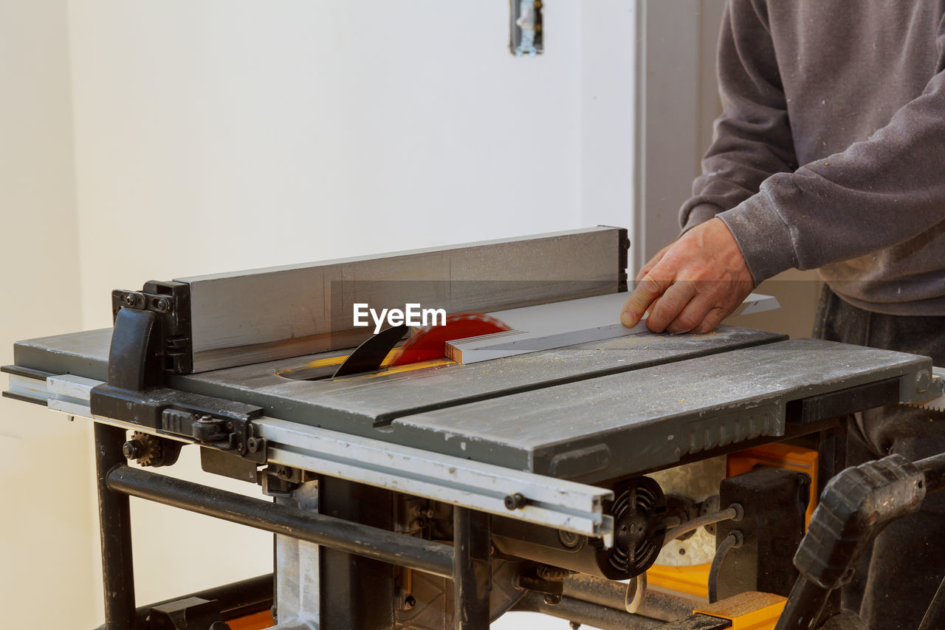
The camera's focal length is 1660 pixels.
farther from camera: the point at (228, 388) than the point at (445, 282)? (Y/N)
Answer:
N
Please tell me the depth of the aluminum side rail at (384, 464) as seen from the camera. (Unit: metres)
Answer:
1.6 m
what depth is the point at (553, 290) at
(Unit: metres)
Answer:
2.2 m
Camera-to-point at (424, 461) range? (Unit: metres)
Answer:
1.6 m
